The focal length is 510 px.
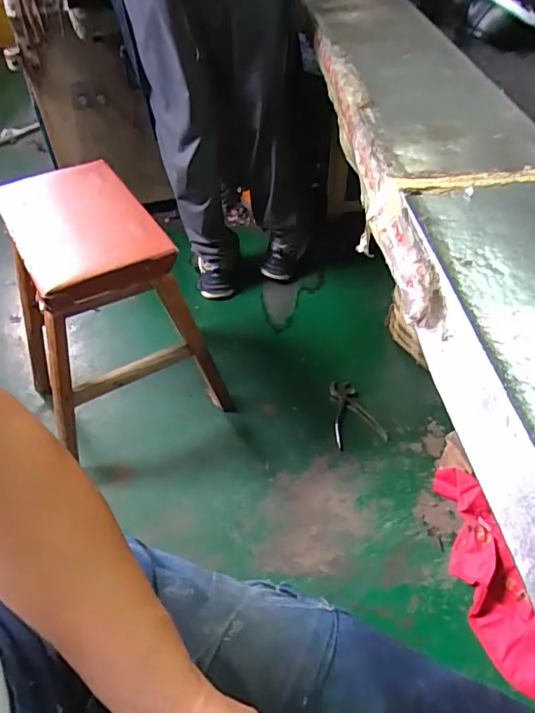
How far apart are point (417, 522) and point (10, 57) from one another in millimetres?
1685

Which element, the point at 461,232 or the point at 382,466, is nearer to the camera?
the point at 461,232

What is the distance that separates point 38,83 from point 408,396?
1402mm

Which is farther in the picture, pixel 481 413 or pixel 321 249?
pixel 321 249

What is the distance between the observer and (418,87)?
2.537ft

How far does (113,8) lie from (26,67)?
33.4 cm

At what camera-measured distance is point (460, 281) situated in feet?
1.59

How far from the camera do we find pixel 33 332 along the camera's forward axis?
112.4 cm

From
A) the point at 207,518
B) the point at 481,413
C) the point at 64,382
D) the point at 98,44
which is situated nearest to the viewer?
the point at 481,413

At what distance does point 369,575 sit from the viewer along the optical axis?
3.104 ft

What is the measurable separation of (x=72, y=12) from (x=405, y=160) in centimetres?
114.7

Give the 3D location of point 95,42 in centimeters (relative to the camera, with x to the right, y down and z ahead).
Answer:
(-52.6, -96.1, 157.0)

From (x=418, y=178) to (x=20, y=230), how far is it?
0.75 metres

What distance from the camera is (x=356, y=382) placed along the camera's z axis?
3.995 ft

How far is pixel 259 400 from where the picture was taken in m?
1.21

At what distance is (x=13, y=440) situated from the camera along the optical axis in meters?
0.33

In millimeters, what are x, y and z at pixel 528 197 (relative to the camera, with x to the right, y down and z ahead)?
(285, -174, 562)

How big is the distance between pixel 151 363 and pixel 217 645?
660 millimetres

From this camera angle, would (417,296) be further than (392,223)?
No

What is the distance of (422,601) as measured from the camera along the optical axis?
0.91m

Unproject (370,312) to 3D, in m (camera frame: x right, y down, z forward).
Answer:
(0.277, -0.118, 1.378)

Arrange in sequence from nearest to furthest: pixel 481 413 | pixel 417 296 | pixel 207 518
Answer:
pixel 481 413 < pixel 417 296 < pixel 207 518

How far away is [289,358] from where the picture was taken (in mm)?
1313
